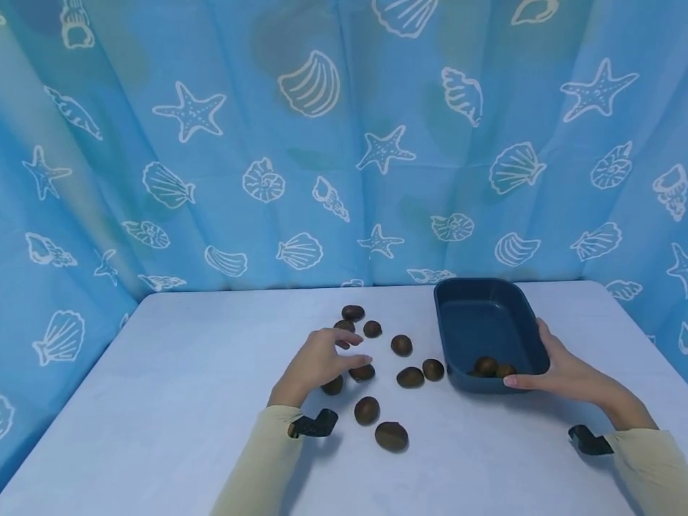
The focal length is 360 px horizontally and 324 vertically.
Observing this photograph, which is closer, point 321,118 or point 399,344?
point 321,118

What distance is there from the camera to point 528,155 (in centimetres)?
58.6

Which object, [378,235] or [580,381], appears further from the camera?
[378,235]

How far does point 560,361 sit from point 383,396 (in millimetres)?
265

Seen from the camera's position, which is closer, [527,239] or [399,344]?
[399,344]

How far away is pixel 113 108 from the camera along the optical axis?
1.813ft

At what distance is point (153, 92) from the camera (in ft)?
1.73

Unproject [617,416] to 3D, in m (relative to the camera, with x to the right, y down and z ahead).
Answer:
(0.344, 0.221, 0.429)

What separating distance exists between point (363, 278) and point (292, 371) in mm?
330

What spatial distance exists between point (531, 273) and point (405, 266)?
0.27 metres

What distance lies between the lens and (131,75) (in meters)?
0.51

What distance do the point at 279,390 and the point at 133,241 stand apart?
1.597ft

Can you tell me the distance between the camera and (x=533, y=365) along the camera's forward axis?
56.2cm

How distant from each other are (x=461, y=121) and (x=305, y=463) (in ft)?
1.94

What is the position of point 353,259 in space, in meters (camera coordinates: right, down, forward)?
(0.020, 0.003, 0.740)

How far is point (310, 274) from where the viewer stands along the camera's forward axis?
782 millimetres

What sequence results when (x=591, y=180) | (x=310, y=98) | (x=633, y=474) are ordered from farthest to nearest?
(x=591, y=180), (x=310, y=98), (x=633, y=474)

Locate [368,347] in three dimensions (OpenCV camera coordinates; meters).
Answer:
(0.045, 0.180, 0.640)

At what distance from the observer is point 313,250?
2.428ft

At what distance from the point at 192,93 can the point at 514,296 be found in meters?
0.65

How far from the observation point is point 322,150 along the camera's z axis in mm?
588

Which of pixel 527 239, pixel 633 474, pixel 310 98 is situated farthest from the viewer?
pixel 527 239

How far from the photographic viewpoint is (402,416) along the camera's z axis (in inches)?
20.86
